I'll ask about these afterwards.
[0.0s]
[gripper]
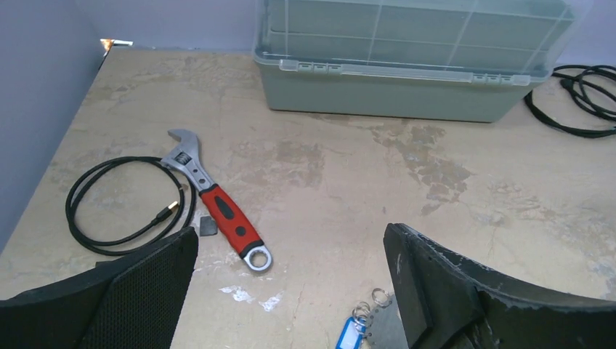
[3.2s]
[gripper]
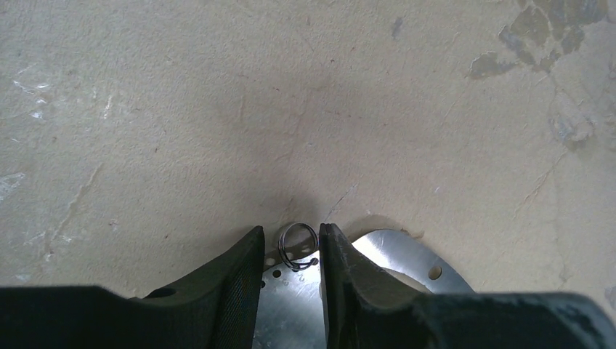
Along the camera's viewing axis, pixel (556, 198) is 22 centimetres out.
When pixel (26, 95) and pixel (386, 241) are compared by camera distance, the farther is pixel (386, 241).
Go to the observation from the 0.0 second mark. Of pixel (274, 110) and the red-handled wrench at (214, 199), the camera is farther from pixel (274, 110).
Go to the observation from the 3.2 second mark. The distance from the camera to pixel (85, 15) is 11 centimetres.
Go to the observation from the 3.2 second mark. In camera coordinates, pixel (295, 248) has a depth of 16 centimetres.
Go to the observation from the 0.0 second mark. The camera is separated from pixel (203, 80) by 55 centimetres.
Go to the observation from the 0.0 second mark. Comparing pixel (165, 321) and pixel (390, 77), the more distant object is pixel (390, 77).
